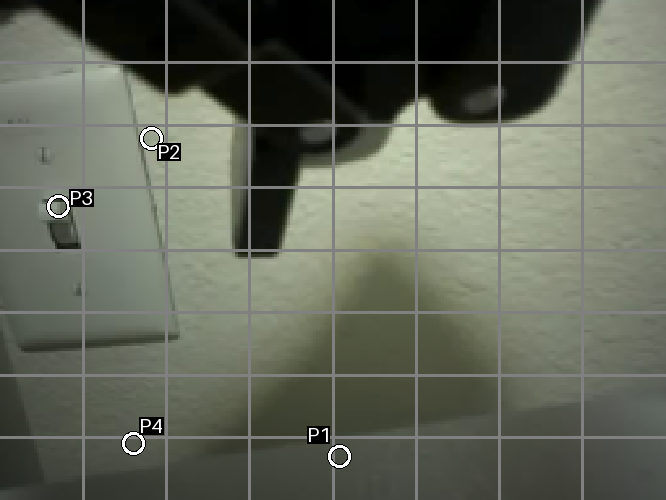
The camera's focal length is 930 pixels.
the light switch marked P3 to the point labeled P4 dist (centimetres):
12.9
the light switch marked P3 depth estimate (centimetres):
35.8
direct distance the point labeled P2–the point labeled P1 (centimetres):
20.7
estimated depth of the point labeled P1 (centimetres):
18.3
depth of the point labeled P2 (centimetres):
35.9
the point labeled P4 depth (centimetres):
42.6
